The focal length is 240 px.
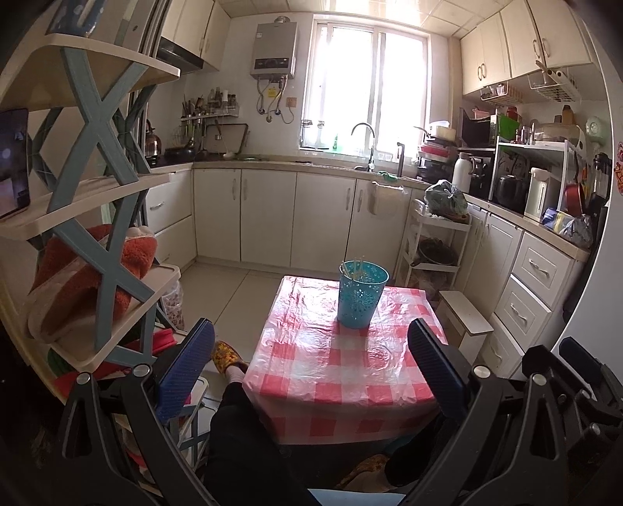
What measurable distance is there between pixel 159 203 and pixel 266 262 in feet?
2.782

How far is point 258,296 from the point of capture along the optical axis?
1473 mm

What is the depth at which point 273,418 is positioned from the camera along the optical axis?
0.417 m

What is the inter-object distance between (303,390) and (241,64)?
7.590 feet

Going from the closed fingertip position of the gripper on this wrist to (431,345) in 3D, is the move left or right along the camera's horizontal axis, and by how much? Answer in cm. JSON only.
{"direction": "right", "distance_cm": 5.1}

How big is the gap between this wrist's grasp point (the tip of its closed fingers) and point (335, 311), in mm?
603

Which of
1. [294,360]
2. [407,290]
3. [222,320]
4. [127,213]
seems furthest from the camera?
[222,320]

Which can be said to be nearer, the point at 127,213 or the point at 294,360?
the point at 127,213

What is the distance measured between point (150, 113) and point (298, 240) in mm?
1603

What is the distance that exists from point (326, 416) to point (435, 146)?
1789 millimetres

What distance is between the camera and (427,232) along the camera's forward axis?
145.3 centimetres

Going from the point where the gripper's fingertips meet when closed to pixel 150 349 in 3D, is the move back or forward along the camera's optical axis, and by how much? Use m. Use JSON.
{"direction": "forward", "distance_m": 0.151}

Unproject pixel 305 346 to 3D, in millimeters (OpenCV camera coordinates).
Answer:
(-10, 232, 564)

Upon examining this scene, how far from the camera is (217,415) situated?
15.86 inches

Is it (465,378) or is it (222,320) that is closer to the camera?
(465,378)

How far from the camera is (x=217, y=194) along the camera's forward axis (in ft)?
4.985

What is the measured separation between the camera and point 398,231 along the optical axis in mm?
1518

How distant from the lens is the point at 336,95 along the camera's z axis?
1.746 metres

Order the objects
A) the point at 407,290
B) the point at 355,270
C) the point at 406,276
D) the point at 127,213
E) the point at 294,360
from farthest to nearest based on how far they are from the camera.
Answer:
the point at 406,276 > the point at 407,290 > the point at 355,270 > the point at 294,360 > the point at 127,213

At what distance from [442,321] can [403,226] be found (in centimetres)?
66.8

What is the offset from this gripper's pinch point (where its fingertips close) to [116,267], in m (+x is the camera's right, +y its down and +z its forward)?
(-0.227, -0.018, 0.083)

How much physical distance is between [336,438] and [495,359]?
0.908 meters

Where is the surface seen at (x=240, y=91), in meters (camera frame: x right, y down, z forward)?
(-0.598, -1.390, 1.662)

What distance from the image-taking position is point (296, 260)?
5.487ft

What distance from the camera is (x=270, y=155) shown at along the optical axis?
74.49 inches

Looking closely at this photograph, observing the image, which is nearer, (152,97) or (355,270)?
(355,270)

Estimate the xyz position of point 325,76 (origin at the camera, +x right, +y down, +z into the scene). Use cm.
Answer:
(13.4, -154.3, 168.4)
